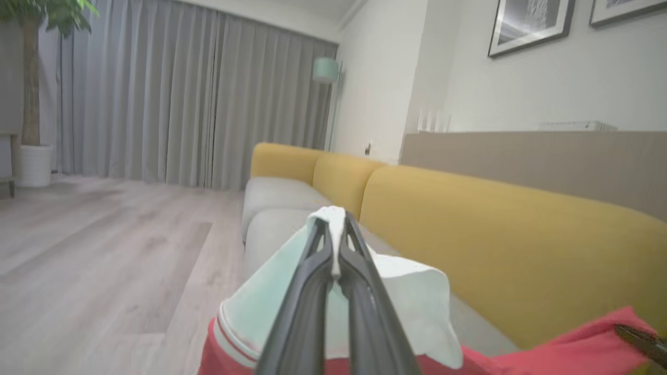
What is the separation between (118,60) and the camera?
8.730 ft

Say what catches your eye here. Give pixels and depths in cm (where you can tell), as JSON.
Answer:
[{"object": "potted plant", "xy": [31, 104]}, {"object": "garment", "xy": [411, 292]}, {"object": "yellow back cushions", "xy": [494, 235], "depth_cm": 69.4}]

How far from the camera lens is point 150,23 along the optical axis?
8.829 feet

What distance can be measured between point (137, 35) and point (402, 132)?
10.094ft

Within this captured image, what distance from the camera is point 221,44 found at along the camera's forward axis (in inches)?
116.18

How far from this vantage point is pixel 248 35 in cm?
303.1

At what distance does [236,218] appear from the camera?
7.091 feet

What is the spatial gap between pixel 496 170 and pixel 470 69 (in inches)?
34.92

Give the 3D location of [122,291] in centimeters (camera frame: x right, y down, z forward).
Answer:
(-87.3, 38.4, 101.5)

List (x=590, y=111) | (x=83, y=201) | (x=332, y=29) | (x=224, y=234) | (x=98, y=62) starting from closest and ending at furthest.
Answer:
(x=590, y=111)
(x=224, y=234)
(x=83, y=201)
(x=98, y=62)
(x=332, y=29)

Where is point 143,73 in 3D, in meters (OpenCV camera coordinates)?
(-2.151, -1.420, 2.786)

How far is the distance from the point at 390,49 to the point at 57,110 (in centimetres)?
348.2

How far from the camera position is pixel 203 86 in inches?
117.11

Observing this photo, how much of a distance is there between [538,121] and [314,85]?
109.86 inches

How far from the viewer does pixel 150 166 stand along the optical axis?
2.968m

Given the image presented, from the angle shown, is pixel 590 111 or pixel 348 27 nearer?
pixel 590 111

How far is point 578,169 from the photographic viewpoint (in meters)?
0.776
